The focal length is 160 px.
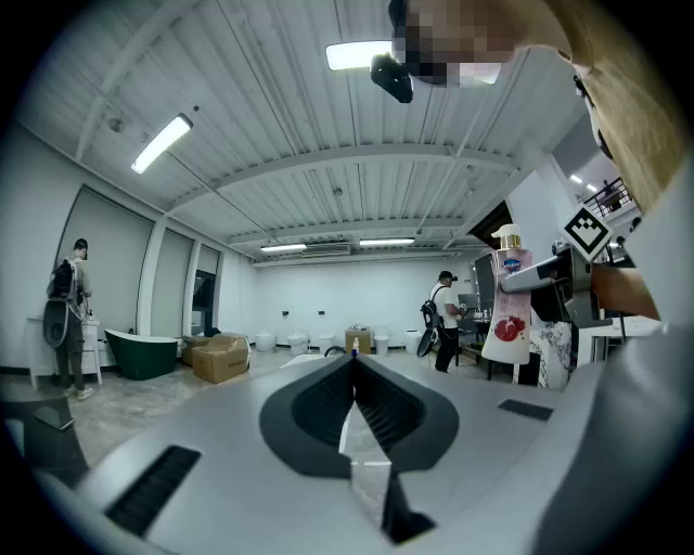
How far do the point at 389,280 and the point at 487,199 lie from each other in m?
2.954

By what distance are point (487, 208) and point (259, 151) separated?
366.5cm

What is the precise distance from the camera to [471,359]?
266.9cm

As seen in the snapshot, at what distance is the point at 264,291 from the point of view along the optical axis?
4.698m

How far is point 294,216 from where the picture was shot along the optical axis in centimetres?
292.4

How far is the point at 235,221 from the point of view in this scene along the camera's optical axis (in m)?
2.863

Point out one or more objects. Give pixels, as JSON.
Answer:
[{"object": "bottle", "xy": [509, 304]}]

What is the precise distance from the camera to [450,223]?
116.85 inches

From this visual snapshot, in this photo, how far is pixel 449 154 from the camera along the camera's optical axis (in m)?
1.421

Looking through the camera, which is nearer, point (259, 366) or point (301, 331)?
point (259, 366)

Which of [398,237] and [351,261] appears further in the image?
[351,261]

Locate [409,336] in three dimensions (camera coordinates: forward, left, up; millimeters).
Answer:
(3730, -1433, -1466)

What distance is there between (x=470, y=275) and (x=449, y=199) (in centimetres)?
287.2

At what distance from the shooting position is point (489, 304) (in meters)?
2.364

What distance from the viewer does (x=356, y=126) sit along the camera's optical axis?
4.331ft

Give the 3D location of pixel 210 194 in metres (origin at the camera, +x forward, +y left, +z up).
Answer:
(1.767, 1.981, 1.168)

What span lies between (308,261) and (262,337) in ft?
7.682

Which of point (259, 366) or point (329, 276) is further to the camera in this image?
point (329, 276)
